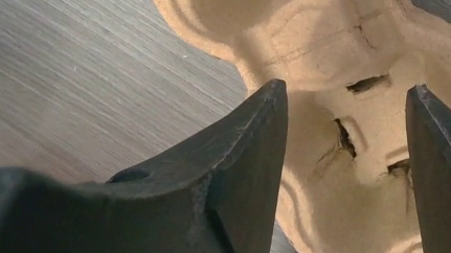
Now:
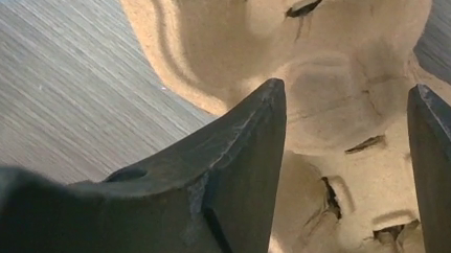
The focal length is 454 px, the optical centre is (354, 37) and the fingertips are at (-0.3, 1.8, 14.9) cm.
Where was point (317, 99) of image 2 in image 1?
[313, 36]
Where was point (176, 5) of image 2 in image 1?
out of view
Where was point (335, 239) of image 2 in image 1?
[352, 176]
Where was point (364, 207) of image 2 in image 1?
[377, 144]
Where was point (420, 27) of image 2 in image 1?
out of view
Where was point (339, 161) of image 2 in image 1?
[349, 102]
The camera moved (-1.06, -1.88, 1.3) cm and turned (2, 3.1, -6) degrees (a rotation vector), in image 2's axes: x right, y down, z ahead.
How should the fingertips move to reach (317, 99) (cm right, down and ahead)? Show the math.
In image 1: (313, 36)
Lens distortion: small
With the camera's turn undone = (313, 36) rotated by (-2, -3.1, 6) degrees = (288, 46)
Disparity in y = 46 - 99 = -53 px
Pixels from centre = 46 - 37 = 9 px
Depth = (focal length · move down - pixels from centre · move ahead) / disparity = (454 · (-1.88) - 9 · 1.3) / (-53) = (-853.52 - 11.7) / (-53) = -865.22 / (-53) = 16.3 cm
Right of the camera = (x - centre x) · depth / focal length = (317 - 354) · 16.3 / 454 = -1.3 cm
Down from the camera = (y - centre y) · depth / focal length = (99 - 37) · 16.3 / 454 = 2.2 cm
Offset = (right, down, depth) - fingertips = (-1.3, 2.2, 16.3) - (-0.3, 1.8, 14.9) = (-1.0, 0.4, 1.4) cm
If I closed now, would that point be between the fingertips? maybe
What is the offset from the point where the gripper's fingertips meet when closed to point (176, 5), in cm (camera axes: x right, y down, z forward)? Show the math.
In image 1: out of view, so can't triangulate
Depth by eye ≈ 16.1 cm
Right of the camera = (x - centre x) · depth / focal length = (176 - 354) · 16.1 / 454 = -6.3 cm
Down from the camera = (y - centre y) · depth / focal length = (5 - 37) · 16.1 / 454 = -1.1 cm
Offset = (right, down, depth) - fingertips = (-6.3, -1.1, 16.1) - (-0.3, 1.8, 14.9) = (-6.0, -2.9, 1.2) cm
If I closed now, would that point be between the fingertips? no
